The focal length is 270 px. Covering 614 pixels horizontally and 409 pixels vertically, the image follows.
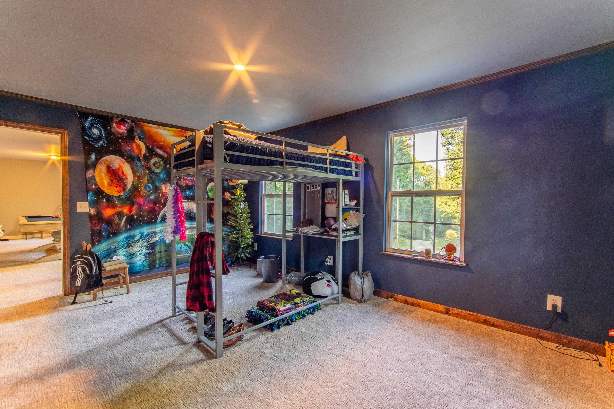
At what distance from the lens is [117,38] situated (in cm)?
210

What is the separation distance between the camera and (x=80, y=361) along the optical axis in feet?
7.02

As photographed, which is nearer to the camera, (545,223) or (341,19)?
(341,19)

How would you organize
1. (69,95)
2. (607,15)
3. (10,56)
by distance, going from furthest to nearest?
(69,95), (10,56), (607,15)

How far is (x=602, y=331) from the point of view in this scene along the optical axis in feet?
7.30

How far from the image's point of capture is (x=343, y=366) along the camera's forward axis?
2078 millimetres

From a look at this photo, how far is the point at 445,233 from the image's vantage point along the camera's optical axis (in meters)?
3.08

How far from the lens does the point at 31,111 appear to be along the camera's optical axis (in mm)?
3324

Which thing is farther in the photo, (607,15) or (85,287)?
(85,287)

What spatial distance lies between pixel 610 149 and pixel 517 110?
2.49ft

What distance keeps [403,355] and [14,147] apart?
359 inches

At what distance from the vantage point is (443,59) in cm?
240

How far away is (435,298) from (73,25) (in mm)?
4138

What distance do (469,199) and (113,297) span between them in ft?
15.0

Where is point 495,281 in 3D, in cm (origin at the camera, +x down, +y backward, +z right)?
(78, -271, 191)

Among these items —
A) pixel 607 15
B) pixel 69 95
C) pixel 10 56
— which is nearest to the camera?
pixel 607 15

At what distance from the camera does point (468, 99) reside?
288cm

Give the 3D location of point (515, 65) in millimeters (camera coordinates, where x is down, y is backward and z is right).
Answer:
(-1310, -2527, 1963)

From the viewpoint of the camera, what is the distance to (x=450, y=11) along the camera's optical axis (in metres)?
1.80

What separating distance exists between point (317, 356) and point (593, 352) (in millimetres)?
2314

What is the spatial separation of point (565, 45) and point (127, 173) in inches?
208

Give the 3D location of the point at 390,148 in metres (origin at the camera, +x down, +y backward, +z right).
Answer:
(-0.73, -3.51, 1.09)

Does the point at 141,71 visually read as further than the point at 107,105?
No
